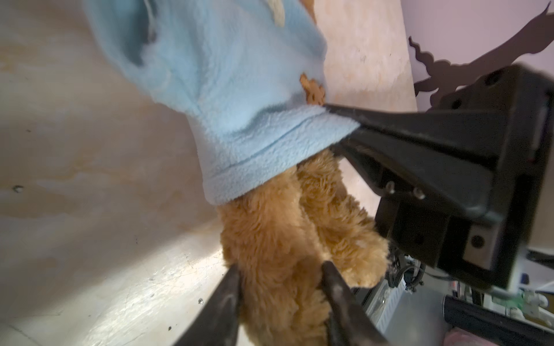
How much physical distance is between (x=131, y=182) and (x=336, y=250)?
0.135 meters

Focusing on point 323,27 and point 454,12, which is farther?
point 454,12

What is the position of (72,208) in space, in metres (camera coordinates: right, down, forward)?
(-0.117, 0.023, 0.108)

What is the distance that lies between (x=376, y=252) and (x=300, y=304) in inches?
2.53

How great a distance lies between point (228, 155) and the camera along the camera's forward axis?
3.37 inches

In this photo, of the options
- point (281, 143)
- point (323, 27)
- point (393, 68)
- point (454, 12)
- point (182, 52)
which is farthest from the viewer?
point (454, 12)

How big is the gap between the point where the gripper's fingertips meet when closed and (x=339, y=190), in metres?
0.058

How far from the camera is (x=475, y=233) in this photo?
3.82 inches

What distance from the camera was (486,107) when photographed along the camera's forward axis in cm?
10.1

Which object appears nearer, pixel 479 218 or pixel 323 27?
pixel 479 218

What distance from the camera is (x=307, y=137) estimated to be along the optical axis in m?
0.092

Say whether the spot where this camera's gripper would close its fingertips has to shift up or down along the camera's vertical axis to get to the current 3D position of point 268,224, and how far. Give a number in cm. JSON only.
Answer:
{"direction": "up", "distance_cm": 2.4}

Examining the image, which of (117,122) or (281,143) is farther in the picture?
(117,122)

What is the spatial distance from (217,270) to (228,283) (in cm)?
9.5

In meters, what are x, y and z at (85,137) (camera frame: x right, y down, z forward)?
(-0.114, -0.015, 0.113)

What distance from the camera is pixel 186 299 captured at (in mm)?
143

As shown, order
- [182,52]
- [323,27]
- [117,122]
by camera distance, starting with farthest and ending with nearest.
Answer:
[323,27], [117,122], [182,52]

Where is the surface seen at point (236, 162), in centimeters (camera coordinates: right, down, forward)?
(-2.0, -0.1, 8.7)

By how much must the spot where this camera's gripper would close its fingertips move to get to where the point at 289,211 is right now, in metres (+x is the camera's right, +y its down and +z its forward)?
(0.006, -0.030, 0.000)

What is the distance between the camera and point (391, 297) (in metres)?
0.353

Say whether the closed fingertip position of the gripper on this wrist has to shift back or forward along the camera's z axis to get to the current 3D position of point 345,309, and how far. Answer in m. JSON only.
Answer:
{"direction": "back", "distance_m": 0.029}

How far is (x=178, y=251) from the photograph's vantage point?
14.1 cm

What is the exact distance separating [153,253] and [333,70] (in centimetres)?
28.8

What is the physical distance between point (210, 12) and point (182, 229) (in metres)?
0.130

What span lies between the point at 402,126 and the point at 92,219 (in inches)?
6.93

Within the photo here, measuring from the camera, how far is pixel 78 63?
0.368 feet

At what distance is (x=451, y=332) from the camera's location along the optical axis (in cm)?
55.5
